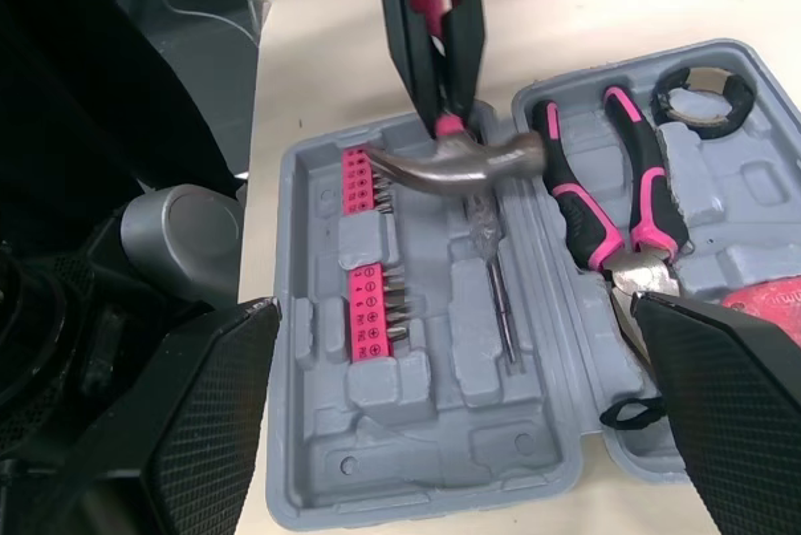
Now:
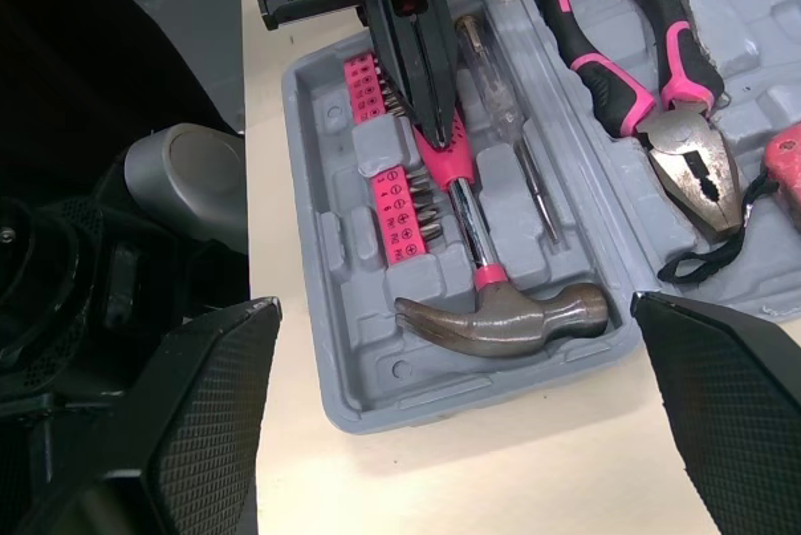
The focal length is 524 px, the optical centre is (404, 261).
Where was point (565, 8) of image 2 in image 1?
[554, 135]
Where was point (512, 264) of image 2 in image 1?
[467, 381]
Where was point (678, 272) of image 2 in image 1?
[620, 416]
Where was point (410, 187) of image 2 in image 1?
[384, 286]
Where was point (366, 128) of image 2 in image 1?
[353, 220]
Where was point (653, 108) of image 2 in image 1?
[620, 247]
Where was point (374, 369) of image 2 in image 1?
[323, 462]
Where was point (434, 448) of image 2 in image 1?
out of view
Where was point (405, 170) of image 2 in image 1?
[382, 268]
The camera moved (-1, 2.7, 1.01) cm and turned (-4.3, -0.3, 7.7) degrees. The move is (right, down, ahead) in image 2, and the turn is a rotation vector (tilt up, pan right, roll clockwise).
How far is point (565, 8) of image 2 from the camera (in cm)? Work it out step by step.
Same point in image 1: (554, 135)
Lens distortion: small
Corrected for the turn = (554, 135) rotated by (4.3, 0.3, -7.7) degrees = (539, 73)
Shift in y = 73 − 8 = 65 px
Pixels from centre = 73 − 261 = -188 px
Depth = (focal length × move down − pixels from centre × move ahead) ÷ shift = (524 × 2.7 − (-188) × 1.01) ÷ 65 = (1414.8 − (-189.88)) ÷ 65 = 1604.68 ÷ 65 = 24.7 cm
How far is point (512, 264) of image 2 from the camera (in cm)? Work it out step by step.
Same point in image 1: (467, 381)
Lens distortion: small
Corrected for the turn = (467, 381) rotated by (4.3, 0.3, -7.7) degrees = (482, 331)
Shift in y = 331 − 264 = 67 px
Pixels from centre = 331 − 261 = 70 px
Depth = (focal length × move down − pixels from centre × move ahead) ÷ shift = (524 × 2.7 − 70 × 1.01) ÷ 67 = (1414.8 − 70.7) ÷ 67 = 1344.1 ÷ 67 = 20.1 cm
